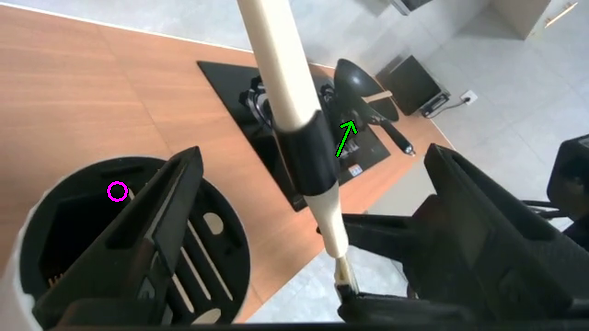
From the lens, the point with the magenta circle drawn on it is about 170 millimetres away.
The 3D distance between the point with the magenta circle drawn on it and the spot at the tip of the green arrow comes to 767 millimetres.
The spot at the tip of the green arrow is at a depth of 875 millimetres.
